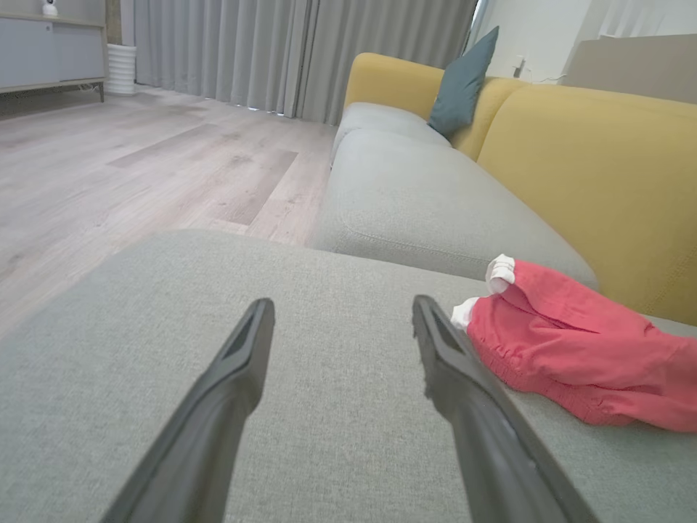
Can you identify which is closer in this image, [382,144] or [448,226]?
[448,226]

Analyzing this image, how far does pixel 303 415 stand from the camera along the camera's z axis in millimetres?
239

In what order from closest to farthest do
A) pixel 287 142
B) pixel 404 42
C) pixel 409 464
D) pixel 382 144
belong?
pixel 409 464 → pixel 382 144 → pixel 287 142 → pixel 404 42

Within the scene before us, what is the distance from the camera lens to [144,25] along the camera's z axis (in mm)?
3198

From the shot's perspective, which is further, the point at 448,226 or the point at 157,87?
the point at 157,87

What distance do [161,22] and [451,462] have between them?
13.596 ft

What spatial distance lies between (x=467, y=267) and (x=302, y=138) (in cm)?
240.7

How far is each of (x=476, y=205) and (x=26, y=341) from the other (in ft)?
2.553

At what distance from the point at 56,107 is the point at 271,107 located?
5.909 feet

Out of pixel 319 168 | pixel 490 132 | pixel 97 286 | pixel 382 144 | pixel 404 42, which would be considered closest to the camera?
pixel 97 286

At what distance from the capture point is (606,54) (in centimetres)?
137.8

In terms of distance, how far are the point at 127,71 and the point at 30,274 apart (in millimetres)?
2599

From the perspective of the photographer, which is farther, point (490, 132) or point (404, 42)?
point (404, 42)

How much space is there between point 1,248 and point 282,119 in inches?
108.22

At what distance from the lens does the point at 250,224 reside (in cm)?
130.2

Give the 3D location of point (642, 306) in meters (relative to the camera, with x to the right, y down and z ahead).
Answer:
(0.549, 0.085, 0.654)

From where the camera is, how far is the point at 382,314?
0.356 m

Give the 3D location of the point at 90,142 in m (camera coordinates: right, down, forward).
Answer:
(-1.278, -0.590, 1.723)

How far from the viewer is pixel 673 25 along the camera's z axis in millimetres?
1366

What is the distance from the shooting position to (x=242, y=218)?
1.345 meters

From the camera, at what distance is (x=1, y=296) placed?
2.484 ft

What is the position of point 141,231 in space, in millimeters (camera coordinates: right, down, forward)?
(-655, -96, 1106)

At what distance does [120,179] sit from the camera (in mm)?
1428
